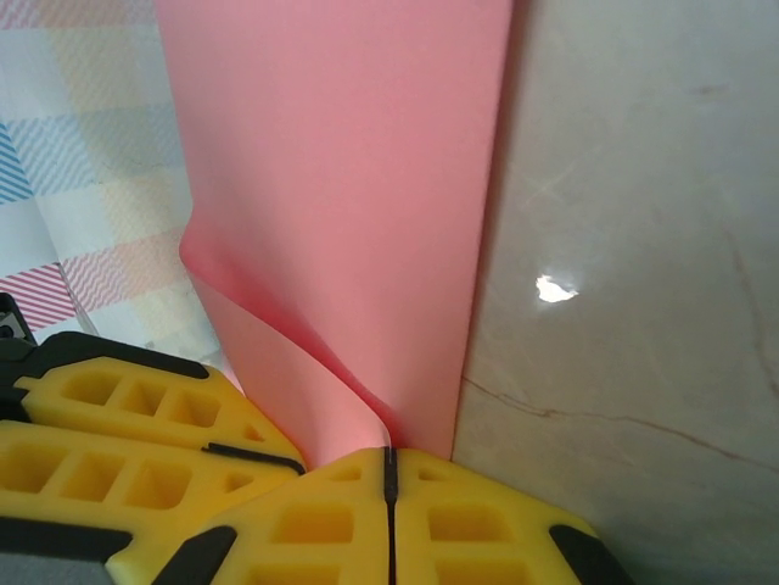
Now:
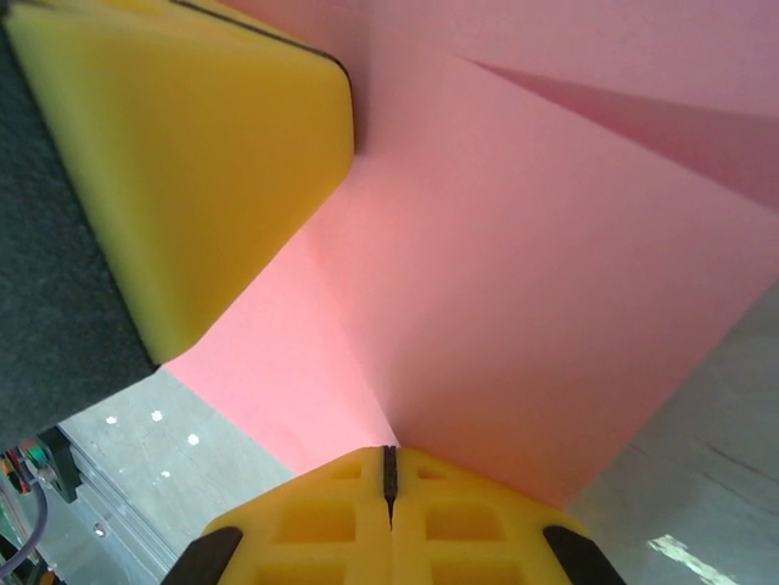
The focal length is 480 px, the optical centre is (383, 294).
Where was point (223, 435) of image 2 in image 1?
hidden
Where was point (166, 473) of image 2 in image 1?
hidden
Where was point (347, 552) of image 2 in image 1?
on the gripper
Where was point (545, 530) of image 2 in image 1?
on the gripper
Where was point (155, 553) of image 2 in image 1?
out of view
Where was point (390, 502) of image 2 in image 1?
on the gripper
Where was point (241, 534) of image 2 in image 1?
on the gripper
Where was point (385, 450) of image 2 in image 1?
on the gripper
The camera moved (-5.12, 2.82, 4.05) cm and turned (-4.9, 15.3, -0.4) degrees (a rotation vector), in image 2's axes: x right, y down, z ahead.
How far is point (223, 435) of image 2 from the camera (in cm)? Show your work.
Same point in image 1: hidden, so can't triangulate
Depth ≈ 14.5 cm
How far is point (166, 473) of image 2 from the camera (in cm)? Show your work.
Same point in image 1: hidden, so can't triangulate
Depth ≈ 19.4 cm
